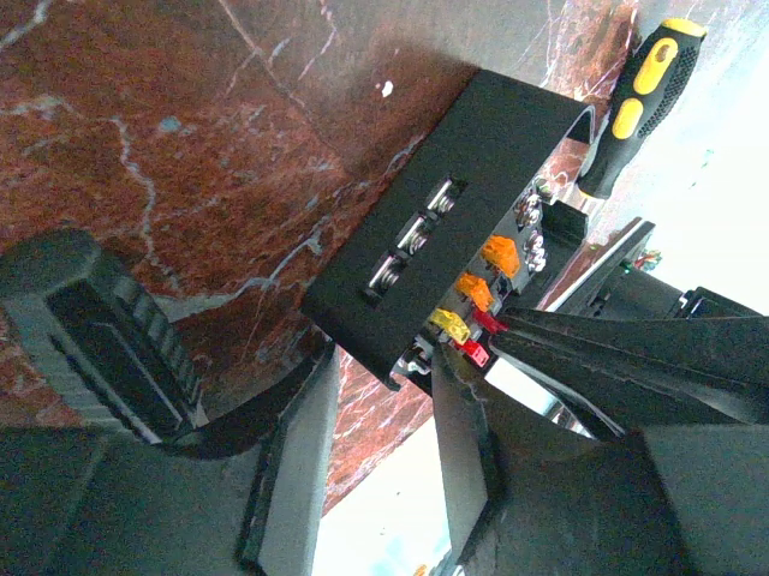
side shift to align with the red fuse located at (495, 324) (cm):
4.3 to the right
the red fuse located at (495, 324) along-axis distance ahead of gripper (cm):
1.1
